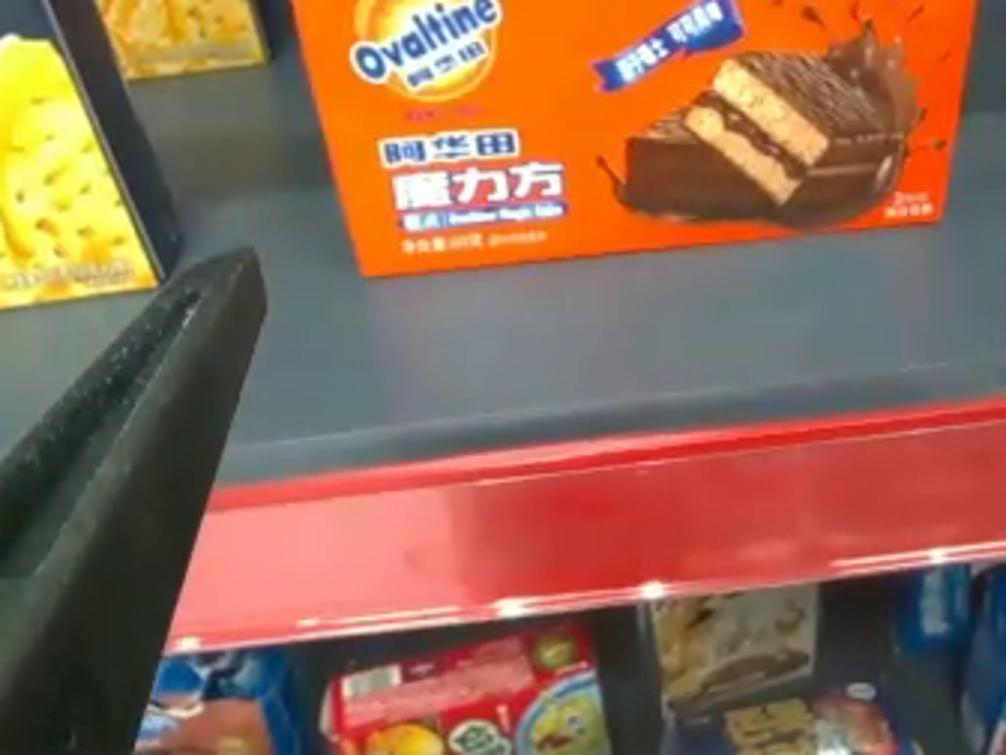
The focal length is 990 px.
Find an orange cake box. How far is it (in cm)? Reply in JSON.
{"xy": [636, 52], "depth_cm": 24.9}
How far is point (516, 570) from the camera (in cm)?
23.4
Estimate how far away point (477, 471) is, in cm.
22.6
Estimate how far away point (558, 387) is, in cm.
24.3
